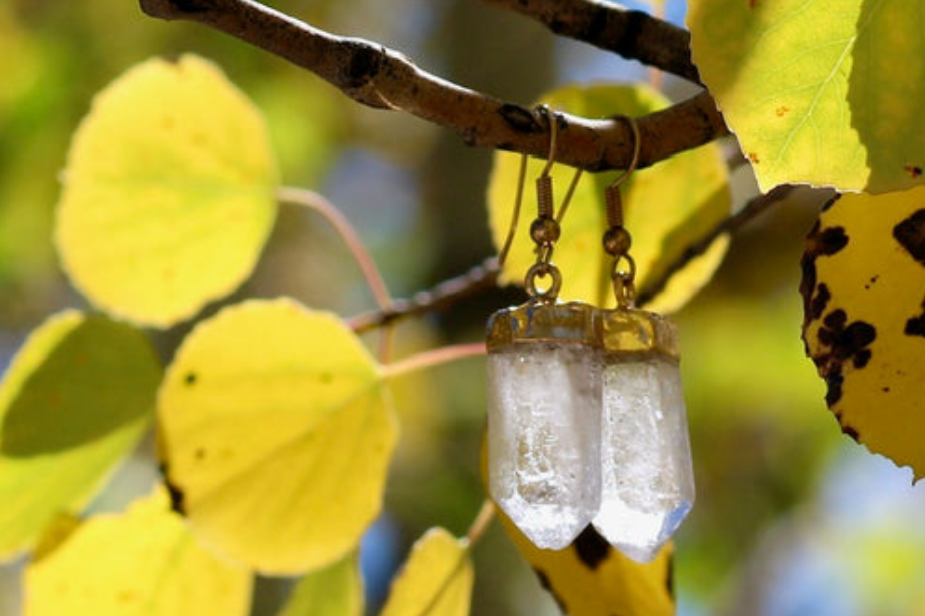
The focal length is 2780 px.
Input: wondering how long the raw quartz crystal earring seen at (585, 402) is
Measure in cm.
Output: 5.1 centimeters
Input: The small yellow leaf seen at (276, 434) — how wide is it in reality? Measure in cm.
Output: 2.9 centimeters
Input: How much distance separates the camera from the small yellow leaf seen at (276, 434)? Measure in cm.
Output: 34.9 centimeters
